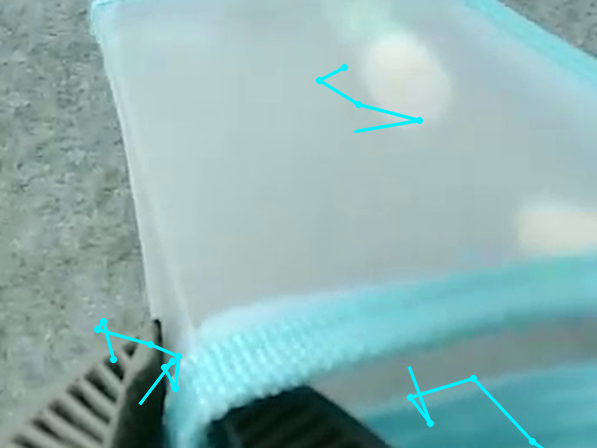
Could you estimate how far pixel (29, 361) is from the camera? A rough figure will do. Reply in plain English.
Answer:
The depth at pixel (29, 361) is 20 cm.
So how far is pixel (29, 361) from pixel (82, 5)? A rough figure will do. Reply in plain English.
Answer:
Going straight from pixel (29, 361) to pixel (82, 5) covers 15 cm.
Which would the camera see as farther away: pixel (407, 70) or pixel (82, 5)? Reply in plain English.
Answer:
When pixel (407, 70) and pixel (82, 5) are compared by camera distance, the farther is pixel (82, 5).
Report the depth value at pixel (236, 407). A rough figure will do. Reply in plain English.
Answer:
Along the camera's viewing axis, pixel (236, 407) is 10 cm out.
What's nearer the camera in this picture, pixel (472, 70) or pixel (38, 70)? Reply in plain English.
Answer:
For pixel (472, 70) versus pixel (38, 70), closer to the camera is pixel (472, 70).
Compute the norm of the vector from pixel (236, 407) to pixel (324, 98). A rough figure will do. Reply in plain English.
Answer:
From pixel (236, 407) to pixel (324, 98) it is 13 cm.
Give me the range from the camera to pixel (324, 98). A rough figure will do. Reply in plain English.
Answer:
Relative to the camera, pixel (324, 98) sits at a depth of 21 cm.
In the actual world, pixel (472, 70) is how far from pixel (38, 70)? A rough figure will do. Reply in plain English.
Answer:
distance from pixel (472, 70) to pixel (38, 70) is roughly 15 cm
